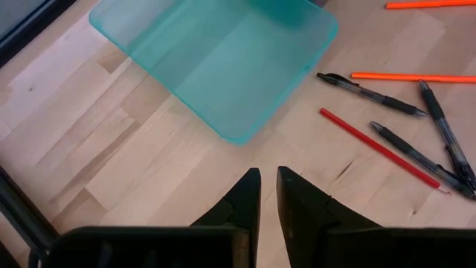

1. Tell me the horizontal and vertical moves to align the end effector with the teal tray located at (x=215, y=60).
4.5 cm left and 4.0 cm up
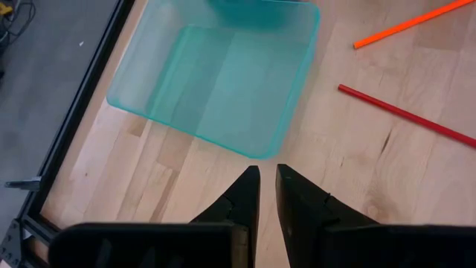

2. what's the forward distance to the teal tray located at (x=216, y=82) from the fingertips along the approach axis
approximately 27.3 cm
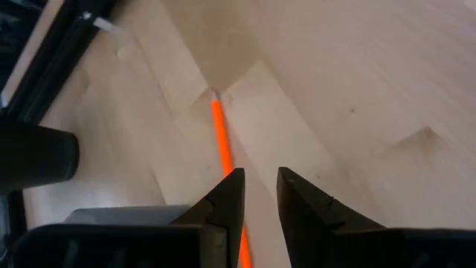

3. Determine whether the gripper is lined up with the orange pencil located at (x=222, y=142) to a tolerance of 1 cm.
no
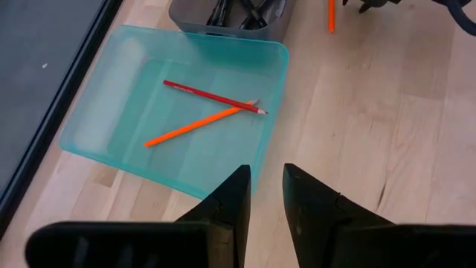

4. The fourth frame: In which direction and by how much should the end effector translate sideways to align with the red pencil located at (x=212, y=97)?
5.0 cm left
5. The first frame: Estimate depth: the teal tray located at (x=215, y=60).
approximately 34.2 cm
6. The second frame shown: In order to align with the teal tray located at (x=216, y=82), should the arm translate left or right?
left
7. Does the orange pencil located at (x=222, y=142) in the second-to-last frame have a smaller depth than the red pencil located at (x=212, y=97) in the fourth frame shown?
yes
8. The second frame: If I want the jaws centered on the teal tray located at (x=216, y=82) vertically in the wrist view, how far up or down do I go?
0.7 cm up
